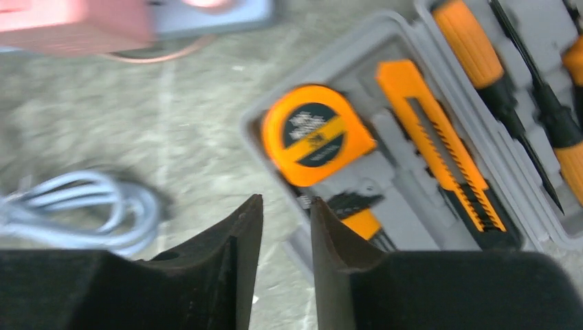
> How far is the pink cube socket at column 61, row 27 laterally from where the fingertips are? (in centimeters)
9.2 centimetres to the left
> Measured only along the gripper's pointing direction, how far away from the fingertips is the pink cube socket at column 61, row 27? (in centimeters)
4.0 centimetres
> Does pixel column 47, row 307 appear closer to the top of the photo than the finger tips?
no
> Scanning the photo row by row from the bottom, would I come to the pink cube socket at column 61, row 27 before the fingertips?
no
